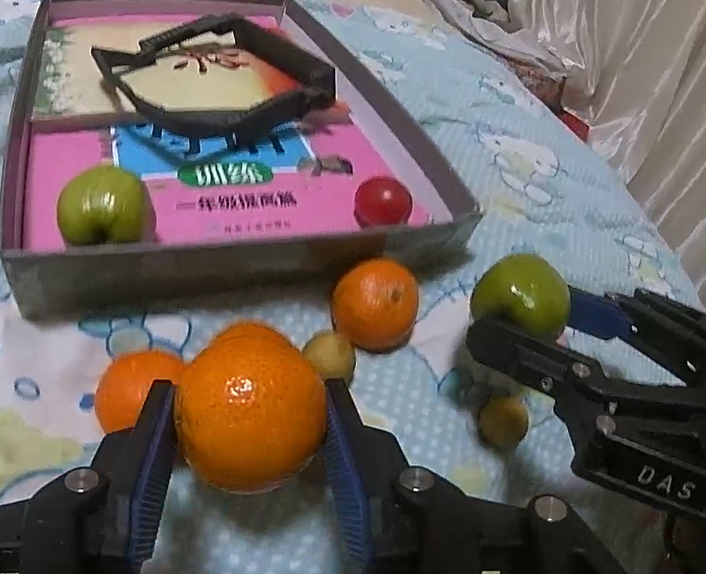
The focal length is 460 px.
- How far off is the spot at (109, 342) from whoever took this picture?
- 6.1 in
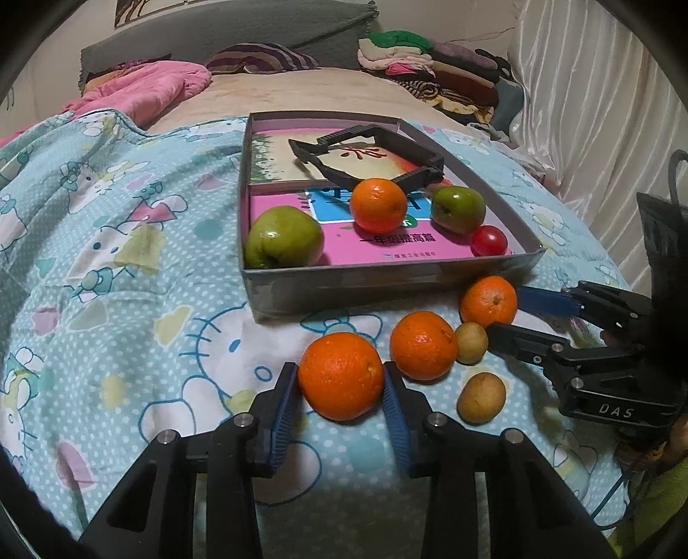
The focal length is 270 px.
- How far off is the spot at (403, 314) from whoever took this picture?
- 6.0 in
